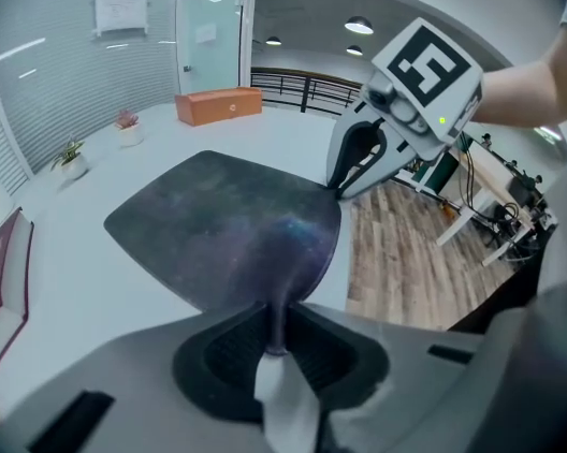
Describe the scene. Two grippers, one of them with a black and white marker on top, are holding a dark, galaxy-patterned mat over a white table. Two small potted plants and an orange-brown box sit towards the back of the table. Behind it are window blinds, a glass door, a dark railing and a cluttered workbench.
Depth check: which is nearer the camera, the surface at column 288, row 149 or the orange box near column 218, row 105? surface at column 288, row 149
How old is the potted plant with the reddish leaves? Can't tell from the photo.
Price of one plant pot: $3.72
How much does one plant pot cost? $3.72
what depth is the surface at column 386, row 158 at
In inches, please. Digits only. 5.7
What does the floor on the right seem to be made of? Wood or wood-look planks.
